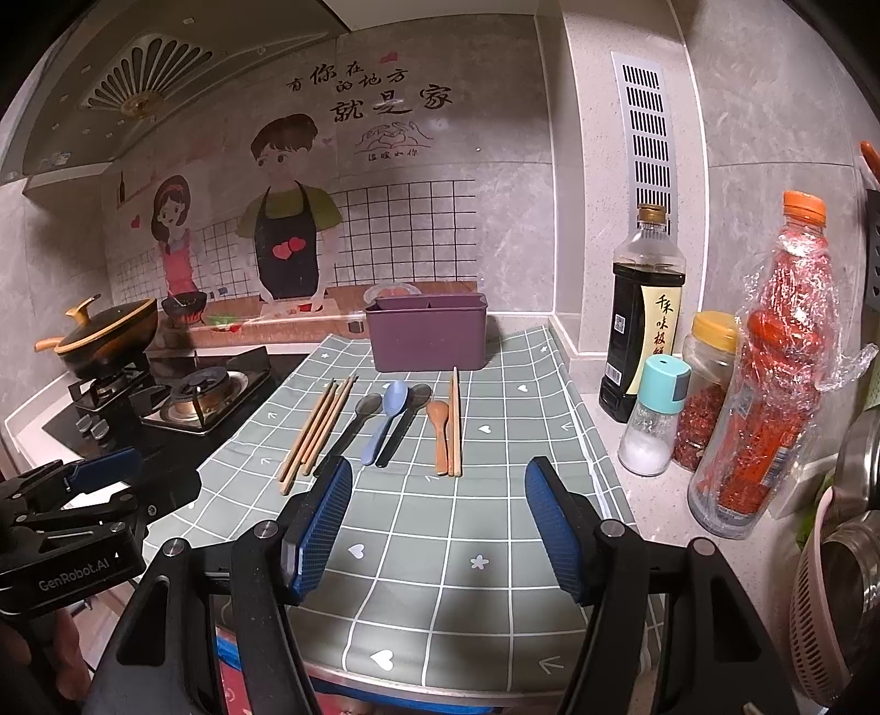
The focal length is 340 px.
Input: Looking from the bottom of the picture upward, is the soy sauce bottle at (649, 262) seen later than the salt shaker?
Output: yes
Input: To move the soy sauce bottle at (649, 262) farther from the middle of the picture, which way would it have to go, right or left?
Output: right
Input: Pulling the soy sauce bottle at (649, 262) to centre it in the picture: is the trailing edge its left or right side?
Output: right
